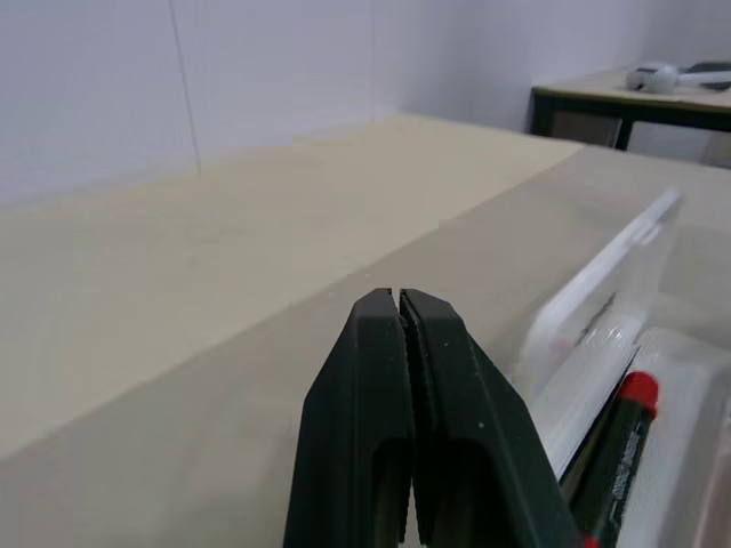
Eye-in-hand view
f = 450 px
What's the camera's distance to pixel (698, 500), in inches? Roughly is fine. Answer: 7 inches
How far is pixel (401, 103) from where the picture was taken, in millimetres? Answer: 879 millimetres
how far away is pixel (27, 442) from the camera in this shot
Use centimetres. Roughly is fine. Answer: 20 centimetres
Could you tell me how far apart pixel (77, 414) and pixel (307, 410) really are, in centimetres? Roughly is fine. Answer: 20 centimetres
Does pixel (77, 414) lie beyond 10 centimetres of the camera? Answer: Yep
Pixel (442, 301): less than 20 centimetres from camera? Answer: Yep
